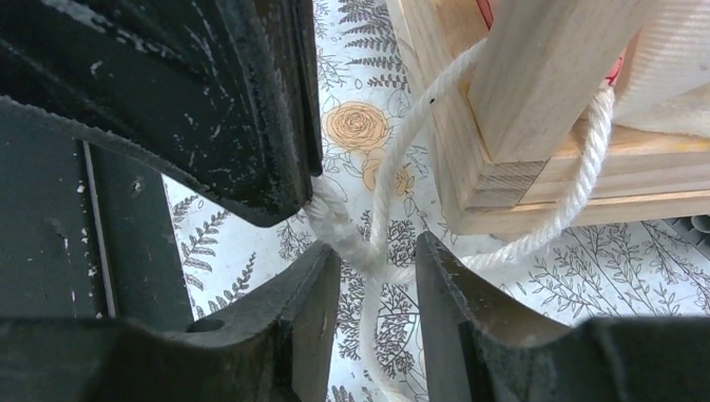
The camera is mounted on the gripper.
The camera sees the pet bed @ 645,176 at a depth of 0.123 metres.
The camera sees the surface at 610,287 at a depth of 0.232 metres.
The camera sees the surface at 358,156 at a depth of 0.265 metres.
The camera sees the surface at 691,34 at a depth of 0.088 metres.
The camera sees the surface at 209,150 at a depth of 0.078 metres.
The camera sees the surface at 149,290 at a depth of 0.220 metres.
